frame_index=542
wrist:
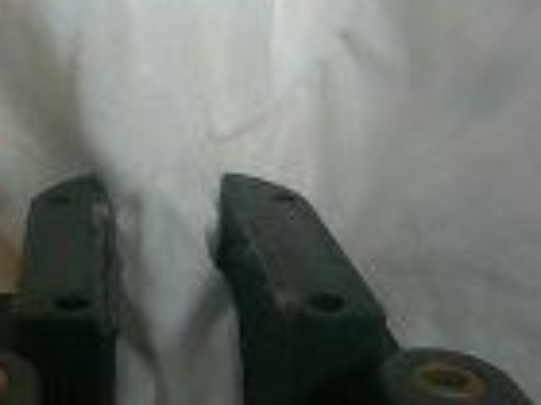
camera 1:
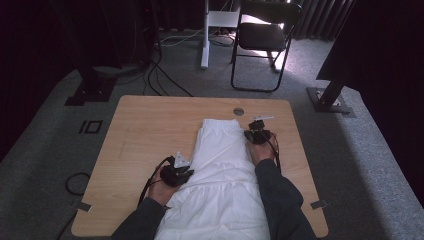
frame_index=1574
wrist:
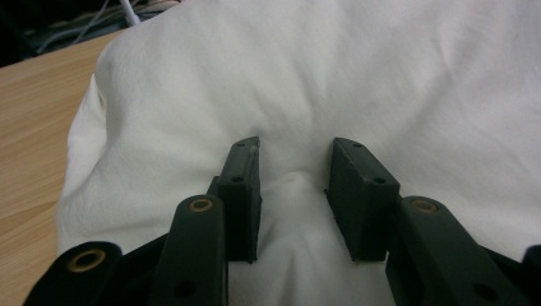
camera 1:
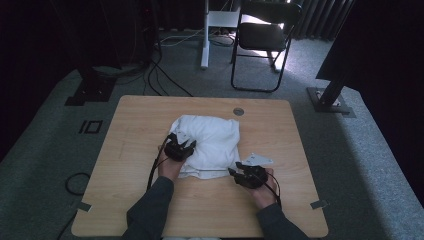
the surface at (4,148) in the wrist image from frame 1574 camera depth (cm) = 20
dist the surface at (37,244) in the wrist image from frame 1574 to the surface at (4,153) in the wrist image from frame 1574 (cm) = 9
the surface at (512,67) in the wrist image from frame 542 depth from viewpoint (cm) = 17
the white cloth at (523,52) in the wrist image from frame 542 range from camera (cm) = 17
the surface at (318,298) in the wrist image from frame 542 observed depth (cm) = 8
